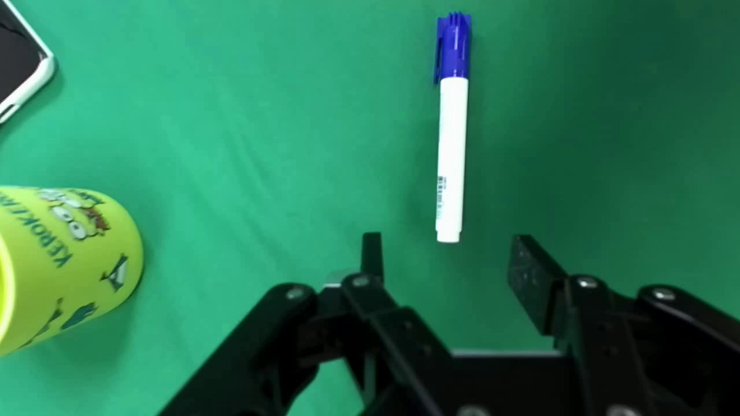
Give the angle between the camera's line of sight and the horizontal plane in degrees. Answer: approx. 85°
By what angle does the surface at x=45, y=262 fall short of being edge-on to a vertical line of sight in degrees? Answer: approx. 3°
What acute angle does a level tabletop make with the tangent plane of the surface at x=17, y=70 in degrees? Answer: approx. 3°
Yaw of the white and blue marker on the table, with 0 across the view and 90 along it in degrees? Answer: approx. 88°
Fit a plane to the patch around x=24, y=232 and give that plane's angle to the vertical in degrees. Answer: approx. 0°
